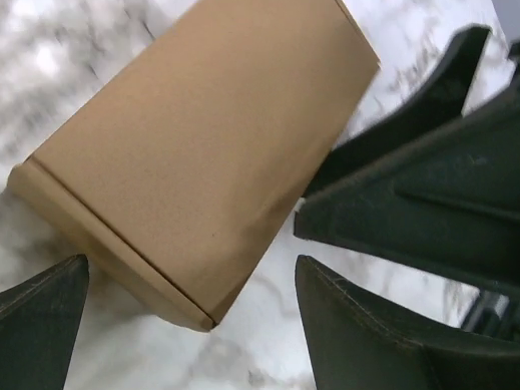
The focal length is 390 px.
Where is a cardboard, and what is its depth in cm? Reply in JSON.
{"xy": [176, 175], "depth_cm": 14.7}
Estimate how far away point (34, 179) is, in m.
0.12
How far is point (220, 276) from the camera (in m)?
0.15
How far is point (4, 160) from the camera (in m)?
0.17
